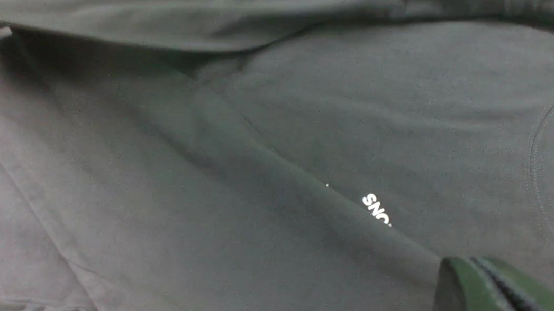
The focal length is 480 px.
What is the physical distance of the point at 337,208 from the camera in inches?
13.27

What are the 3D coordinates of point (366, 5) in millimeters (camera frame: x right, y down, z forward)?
(78, -131, 419)

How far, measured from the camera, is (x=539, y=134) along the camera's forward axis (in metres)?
0.343

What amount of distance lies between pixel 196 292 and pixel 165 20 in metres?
0.224

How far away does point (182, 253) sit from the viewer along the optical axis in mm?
334

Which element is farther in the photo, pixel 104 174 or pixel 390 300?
pixel 104 174

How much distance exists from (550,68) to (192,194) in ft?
0.951

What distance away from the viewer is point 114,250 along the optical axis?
1.115ft

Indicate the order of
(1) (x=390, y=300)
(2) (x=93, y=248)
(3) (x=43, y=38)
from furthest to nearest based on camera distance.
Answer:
(3) (x=43, y=38) > (2) (x=93, y=248) > (1) (x=390, y=300)

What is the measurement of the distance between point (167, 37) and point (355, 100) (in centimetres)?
16.5

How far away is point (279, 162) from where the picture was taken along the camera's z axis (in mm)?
359

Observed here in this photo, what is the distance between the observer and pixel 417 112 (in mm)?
365

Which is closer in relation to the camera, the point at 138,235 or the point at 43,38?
the point at 138,235

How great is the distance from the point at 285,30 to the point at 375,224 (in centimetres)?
18.8

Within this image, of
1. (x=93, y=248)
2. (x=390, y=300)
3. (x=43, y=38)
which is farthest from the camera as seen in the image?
(x=43, y=38)

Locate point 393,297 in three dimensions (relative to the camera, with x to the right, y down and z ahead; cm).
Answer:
(7.5, 9.2, 30.4)

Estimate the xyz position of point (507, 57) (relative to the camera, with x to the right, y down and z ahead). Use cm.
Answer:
(18.2, -7.7, 37.7)

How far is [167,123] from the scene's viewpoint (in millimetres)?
385

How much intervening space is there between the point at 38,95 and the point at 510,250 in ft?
1.263

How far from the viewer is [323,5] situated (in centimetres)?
42.1

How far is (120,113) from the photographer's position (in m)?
0.395

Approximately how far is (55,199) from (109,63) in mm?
125

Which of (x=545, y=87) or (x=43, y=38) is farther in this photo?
(x=43, y=38)
